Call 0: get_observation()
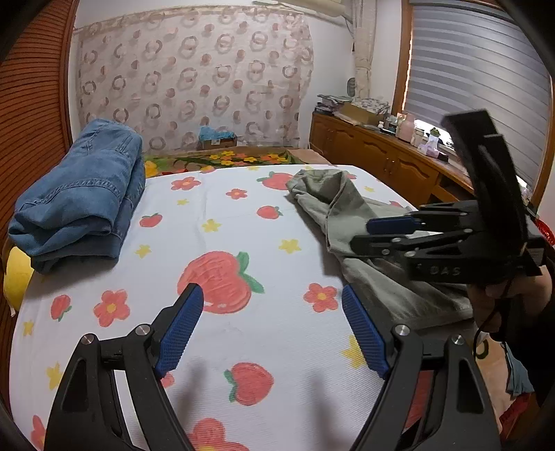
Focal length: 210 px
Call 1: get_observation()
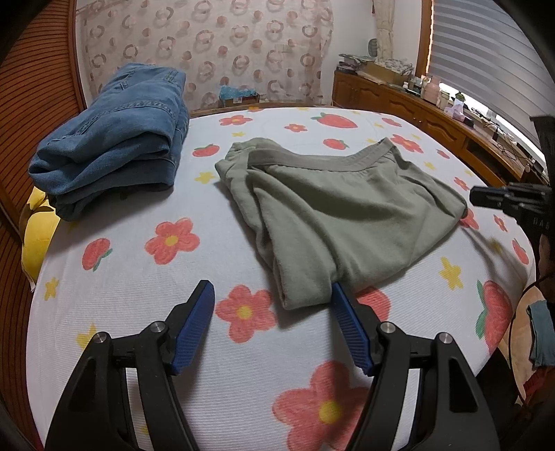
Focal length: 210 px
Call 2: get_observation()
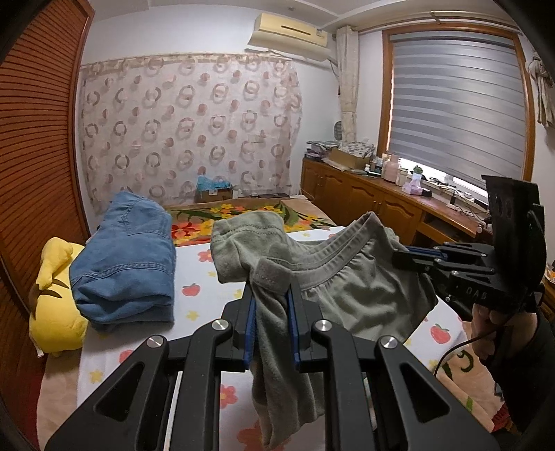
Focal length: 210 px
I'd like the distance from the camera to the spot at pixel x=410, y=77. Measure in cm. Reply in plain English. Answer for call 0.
The spot at pixel x=410, y=77 sits 122.7 cm from the camera.
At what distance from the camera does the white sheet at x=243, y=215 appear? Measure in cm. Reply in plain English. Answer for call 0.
The white sheet at x=243, y=215 has a depth from the camera of 28.9 cm.
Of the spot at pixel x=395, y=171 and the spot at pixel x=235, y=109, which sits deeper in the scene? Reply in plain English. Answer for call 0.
Measured from the camera, the farther of the spot at pixel x=395, y=171 and the spot at pixel x=235, y=109 is the spot at pixel x=235, y=109.
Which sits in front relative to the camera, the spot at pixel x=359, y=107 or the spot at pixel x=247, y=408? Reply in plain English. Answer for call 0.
Comparing the spot at pixel x=359, y=107 with the spot at pixel x=247, y=408, the nearer to the camera is the spot at pixel x=247, y=408.
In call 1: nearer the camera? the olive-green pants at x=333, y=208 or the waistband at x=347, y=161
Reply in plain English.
Comparing the olive-green pants at x=333, y=208 with the waistband at x=347, y=161, the nearer to the camera is the olive-green pants.
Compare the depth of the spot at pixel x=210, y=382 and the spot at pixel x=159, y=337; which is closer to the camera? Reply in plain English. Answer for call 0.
From the camera's viewpoint, the closer of the spot at pixel x=210, y=382 and the spot at pixel x=159, y=337 is the spot at pixel x=159, y=337.
